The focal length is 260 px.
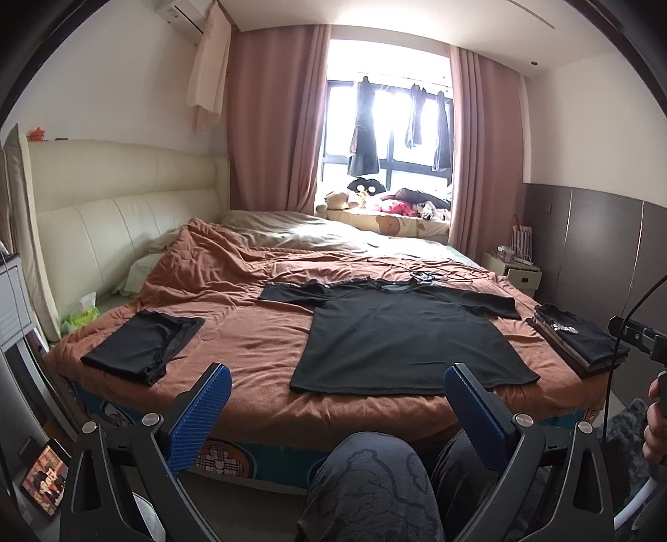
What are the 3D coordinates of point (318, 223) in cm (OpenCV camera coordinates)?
(-11.7, -45.7, 171.8)

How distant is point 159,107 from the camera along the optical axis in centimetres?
90.5

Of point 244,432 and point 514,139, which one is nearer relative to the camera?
point 244,432

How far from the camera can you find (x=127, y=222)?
0.80 m

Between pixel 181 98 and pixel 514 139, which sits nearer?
pixel 181 98

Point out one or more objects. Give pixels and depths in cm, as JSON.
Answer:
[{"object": "spread shirt", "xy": [400, 333], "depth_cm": 66.9}, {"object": "bed", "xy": [258, 345], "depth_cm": 59.0}]

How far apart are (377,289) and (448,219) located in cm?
159.3

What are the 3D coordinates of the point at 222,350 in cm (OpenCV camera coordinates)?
(-26.5, 14.2, 55.3)

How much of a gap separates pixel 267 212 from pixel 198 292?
1.10 m

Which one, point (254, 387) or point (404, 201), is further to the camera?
point (404, 201)

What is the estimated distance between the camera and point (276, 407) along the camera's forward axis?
0.41 meters

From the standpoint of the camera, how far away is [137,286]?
76.9 centimetres

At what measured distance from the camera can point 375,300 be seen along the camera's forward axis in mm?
882

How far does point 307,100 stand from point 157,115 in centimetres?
112.9

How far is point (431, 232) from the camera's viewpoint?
203.7 cm

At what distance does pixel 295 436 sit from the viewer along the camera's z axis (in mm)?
396

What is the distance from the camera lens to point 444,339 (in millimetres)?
645

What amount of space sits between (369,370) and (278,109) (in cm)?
199.5
